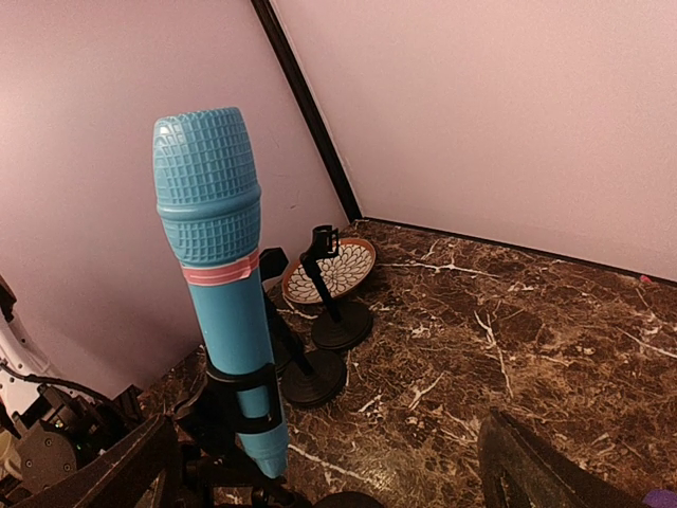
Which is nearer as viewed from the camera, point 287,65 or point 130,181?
point 130,181

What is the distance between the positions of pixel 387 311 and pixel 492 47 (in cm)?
46.9

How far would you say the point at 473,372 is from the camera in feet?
1.478

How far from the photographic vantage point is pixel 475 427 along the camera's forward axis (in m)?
0.382

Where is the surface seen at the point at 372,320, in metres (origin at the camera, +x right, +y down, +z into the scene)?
(0.075, 0.111, 0.611)

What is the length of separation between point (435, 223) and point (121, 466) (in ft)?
2.591

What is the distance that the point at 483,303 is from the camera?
21.37 inches

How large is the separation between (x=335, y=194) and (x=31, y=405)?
846mm

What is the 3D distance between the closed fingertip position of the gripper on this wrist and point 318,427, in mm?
425

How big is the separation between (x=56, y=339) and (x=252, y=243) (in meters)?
0.724

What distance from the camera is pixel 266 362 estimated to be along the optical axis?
17.5 centimetres

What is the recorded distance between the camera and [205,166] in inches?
4.79

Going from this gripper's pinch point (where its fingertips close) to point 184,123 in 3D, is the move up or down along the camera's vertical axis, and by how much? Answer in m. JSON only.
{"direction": "up", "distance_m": 0.099}

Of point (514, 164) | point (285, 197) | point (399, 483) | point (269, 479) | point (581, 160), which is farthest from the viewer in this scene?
point (285, 197)

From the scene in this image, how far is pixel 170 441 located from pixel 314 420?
1.437 ft

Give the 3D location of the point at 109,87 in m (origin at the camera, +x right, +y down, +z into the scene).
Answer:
(-0.437, -0.334, 0.579)

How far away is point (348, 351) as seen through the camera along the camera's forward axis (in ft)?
1.891

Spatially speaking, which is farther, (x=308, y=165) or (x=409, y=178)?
(x=308, y=165)

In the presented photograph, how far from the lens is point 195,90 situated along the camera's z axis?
0.692 meters

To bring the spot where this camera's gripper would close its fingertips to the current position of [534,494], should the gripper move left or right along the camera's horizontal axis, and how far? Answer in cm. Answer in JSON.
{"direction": "right", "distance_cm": 4.8}

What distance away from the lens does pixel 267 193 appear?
33.49 inches

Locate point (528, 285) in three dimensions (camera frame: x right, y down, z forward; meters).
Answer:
(0.325, 0.049, 0.530)

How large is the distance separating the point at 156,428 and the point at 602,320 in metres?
0.546

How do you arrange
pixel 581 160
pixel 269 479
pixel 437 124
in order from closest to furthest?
pixel 269 479
pixel 581 160
pixel 437 124

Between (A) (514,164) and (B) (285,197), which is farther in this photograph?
(B) (285,197)

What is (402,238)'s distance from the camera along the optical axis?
793 mm

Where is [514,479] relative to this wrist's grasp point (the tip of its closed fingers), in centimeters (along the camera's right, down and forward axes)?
(4.8, 0.7, -2.0)
